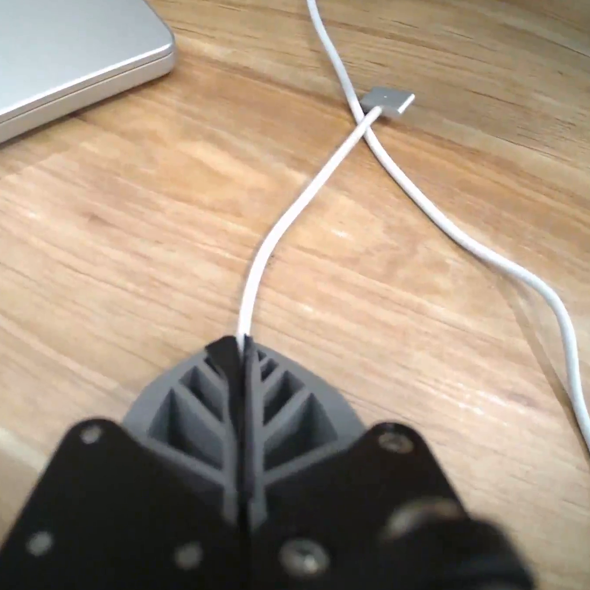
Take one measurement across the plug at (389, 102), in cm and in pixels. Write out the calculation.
Real size ~ 1.9 cm
Edges: (360, 98), (408, 106)
Size in pixels = sqrt((408 - 360)**2 + (106 - 98)**2) = 49 px
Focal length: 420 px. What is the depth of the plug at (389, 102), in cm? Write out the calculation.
Depth = focal length * real size / size in pixels = 420 * 1.9 / 49 = 16.3 cm
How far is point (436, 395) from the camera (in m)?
0.116
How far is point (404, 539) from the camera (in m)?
0.053
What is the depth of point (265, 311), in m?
0.128
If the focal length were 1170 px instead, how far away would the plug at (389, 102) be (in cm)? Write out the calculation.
Depth = focal length * real size / size in pixels = 1170 * 1.9 / 49 = 45.4 cm
